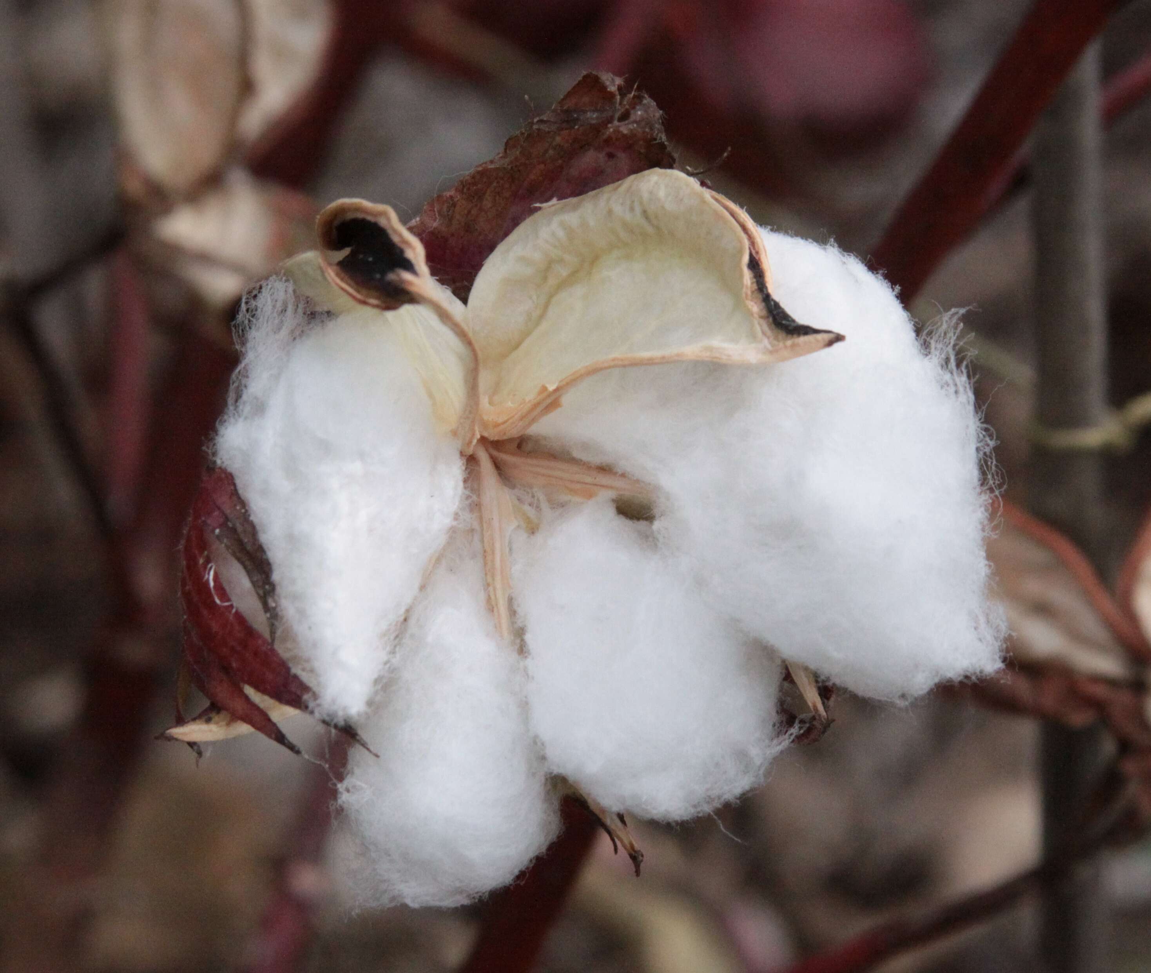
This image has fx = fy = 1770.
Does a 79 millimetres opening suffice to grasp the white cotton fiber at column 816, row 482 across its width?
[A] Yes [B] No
[A]
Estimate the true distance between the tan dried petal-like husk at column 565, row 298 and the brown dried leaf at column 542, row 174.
12 millimetres.
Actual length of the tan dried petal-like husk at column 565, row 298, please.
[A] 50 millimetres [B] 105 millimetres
[A]
